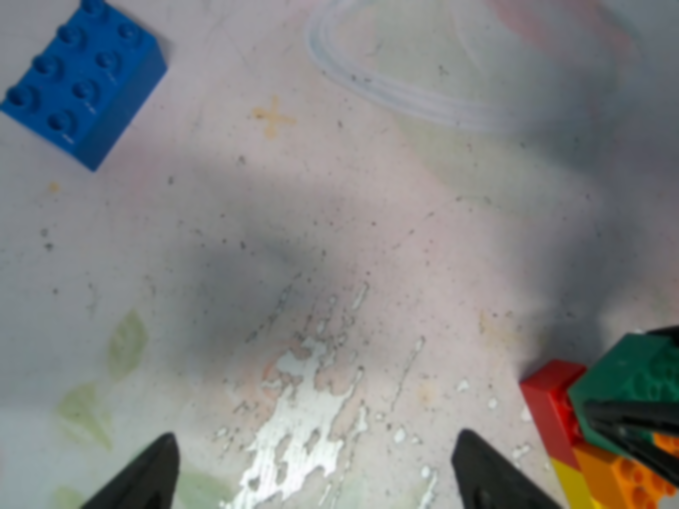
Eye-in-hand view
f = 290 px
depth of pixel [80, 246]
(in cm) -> 13.1
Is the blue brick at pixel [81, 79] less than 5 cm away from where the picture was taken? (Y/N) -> N
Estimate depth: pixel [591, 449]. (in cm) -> 16.1
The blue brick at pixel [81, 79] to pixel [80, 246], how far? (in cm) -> 6.9
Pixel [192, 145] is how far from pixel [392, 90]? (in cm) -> 12.4
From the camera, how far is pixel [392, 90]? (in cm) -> 18.9
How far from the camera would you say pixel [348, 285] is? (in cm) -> 16.5
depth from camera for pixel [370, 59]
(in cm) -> 18.7
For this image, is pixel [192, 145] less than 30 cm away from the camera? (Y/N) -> Y
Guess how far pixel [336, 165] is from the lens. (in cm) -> 17.2
